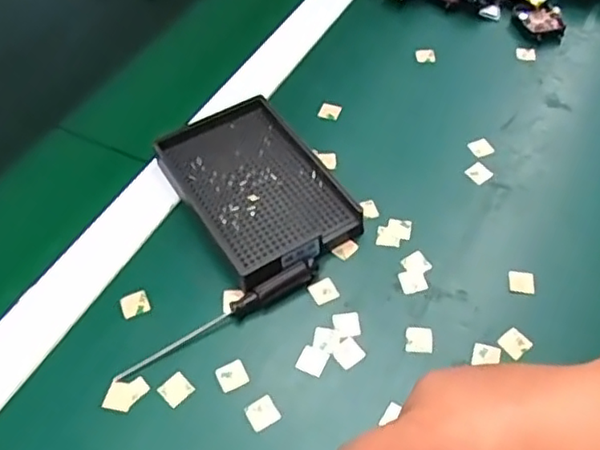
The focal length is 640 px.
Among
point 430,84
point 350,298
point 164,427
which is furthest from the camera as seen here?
point 430,84

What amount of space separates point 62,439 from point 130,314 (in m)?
0.078

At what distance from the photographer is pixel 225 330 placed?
392 millimetres

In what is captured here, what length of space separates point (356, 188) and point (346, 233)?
40 mm

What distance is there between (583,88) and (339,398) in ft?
1.047

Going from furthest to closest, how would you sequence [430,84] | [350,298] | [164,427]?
[430,84]
[350,298]
[164,427]

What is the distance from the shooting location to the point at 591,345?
0.368 meters

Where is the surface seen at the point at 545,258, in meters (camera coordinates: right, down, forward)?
(0.160, 0.022, 0.405)

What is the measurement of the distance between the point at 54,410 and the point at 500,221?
29.6 centimetres

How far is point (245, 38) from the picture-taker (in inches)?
55.95

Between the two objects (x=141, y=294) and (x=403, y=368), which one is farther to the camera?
(x=141, y=294)

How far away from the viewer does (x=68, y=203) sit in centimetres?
90.6

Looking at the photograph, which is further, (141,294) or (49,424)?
(141,294)

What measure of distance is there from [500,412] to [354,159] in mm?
254

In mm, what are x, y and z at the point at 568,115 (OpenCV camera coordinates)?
(210, -86, 484)

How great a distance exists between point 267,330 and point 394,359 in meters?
0.077

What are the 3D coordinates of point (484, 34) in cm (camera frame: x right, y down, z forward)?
(16.7, -17.2, 56.1)

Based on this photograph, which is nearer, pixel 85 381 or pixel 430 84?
pixel 85 381

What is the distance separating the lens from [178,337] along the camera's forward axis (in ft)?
1.281

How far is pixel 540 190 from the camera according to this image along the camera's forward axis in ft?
1.443

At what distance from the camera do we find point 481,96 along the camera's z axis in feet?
1.637

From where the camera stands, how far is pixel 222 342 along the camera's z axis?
0.387 meters

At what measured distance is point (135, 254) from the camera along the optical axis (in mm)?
427
